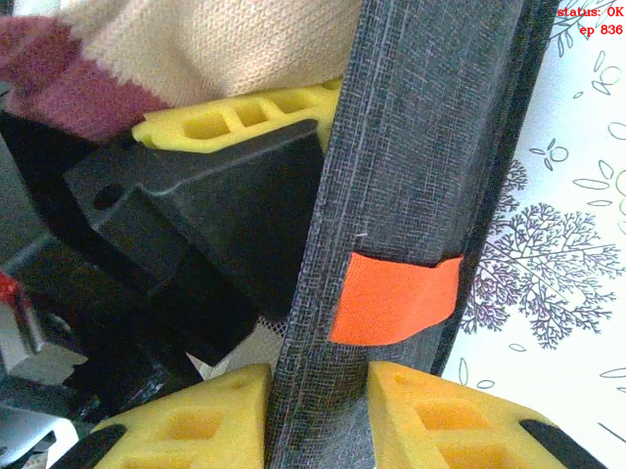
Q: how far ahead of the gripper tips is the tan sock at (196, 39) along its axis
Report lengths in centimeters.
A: Around 1.7 cm
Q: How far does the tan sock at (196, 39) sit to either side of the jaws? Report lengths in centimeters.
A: 2.5 cm left
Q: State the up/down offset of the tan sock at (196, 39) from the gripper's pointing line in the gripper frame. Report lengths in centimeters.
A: 7.5 cm up
